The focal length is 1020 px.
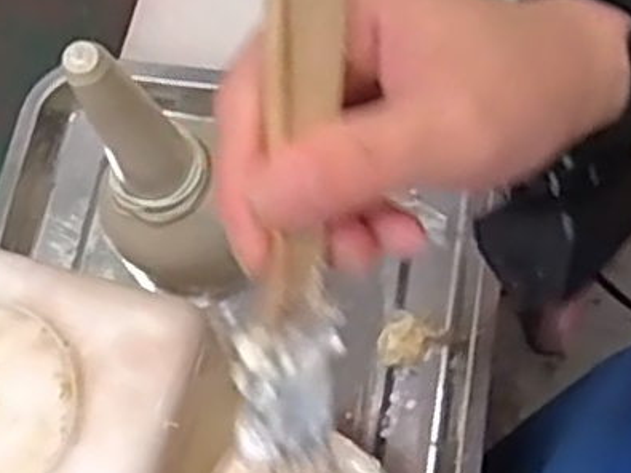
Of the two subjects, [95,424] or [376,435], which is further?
[376,435]

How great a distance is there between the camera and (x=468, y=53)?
0.23 metres

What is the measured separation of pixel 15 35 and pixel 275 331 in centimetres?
54.1

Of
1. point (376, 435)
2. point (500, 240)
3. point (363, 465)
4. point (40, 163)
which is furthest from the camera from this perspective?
point (40, 163)

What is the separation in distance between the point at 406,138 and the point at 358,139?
0.01 metres

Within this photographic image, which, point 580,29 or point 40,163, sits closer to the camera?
point 580,29

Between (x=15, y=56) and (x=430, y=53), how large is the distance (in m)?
0.53

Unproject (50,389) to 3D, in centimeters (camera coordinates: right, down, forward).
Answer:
(-10.2, 5.8, 39.3)

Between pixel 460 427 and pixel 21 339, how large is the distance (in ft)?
0.76

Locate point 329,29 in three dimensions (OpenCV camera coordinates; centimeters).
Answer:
(0.3, -4.4, 21.6)

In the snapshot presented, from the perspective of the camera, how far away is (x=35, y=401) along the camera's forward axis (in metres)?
0.39

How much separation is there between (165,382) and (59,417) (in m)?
0.04

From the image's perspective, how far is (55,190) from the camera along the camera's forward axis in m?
0.61

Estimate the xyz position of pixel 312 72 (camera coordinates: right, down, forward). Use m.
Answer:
(-0.001, -0.035, 0.215)

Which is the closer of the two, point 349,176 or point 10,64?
point 349,176

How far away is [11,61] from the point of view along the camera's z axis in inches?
27.36

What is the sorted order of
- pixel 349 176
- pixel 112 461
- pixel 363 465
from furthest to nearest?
pixel 363 465
pixel 112 461
pixel 349 176

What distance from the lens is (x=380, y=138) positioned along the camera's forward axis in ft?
0.71

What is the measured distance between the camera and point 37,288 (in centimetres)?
40.7

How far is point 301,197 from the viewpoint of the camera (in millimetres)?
213

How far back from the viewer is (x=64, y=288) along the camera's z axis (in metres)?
0.41

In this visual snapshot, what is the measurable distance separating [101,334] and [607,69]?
22.9cm

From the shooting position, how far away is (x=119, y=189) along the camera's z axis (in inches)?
20.34
